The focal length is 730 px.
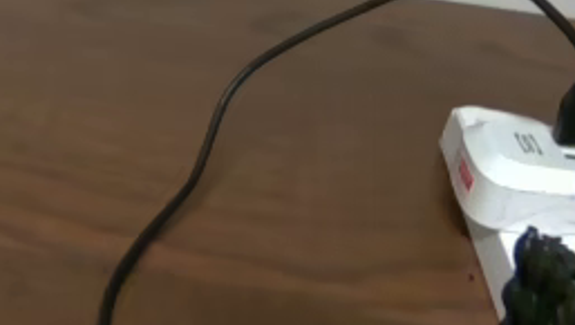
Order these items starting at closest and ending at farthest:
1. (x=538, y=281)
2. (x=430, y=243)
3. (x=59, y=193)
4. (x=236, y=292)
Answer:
(x=538, y=281), (x=236, y=292), (x=59, y=193), (x=430, y=243)

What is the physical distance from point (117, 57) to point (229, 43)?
82 mm

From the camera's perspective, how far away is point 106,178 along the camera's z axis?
370 mm

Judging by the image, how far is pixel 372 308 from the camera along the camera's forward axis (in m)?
0.340

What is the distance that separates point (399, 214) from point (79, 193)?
16.3cm

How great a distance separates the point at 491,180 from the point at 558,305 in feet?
0.846

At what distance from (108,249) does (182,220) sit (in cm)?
4.1

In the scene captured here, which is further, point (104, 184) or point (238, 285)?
point (104, 184)

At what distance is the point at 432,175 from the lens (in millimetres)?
426

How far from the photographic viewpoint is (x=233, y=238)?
35.5cm

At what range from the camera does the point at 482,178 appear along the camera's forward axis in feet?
1.158

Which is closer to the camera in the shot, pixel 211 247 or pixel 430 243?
pixel 211 247

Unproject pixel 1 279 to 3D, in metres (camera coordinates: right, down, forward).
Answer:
(-0.123, 0.051, 0.305)

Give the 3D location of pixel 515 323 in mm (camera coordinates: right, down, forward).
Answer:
(29, 21, 109)

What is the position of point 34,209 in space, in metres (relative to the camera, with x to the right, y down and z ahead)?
(-0.122, 0.024, 0.341)

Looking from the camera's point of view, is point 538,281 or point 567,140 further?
point 567,140

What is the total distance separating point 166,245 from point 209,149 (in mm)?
77

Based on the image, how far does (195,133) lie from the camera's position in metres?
0.415

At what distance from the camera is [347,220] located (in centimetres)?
38.3

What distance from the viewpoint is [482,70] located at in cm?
53.5

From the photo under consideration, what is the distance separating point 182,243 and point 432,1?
0.361 meters

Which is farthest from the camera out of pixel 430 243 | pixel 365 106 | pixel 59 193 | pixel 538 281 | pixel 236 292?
pixel 365 106

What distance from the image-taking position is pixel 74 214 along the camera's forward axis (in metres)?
0.345
